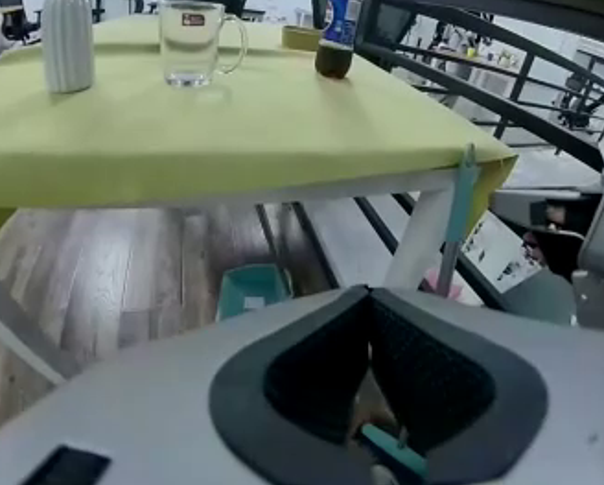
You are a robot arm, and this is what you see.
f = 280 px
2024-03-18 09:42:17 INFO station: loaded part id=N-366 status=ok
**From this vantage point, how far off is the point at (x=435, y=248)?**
Roughly 44.3 centimeters

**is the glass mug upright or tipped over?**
the mug is standing upright.

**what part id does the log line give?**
it's N-366

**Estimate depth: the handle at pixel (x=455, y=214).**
Roughly 30.6 centimeters

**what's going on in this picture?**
a gripper is in front of a table with a yellow-green cloth that has a white ribbed vase, a clear glass mug and a bottle of dark liquid on it, with a teal bin on the wood floor below.

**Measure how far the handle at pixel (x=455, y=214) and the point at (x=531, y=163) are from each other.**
Roughly 241.2 centimeters

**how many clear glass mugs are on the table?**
there's just one clear glass mug.

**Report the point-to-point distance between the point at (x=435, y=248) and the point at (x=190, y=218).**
Roughly 104.9 centimeters

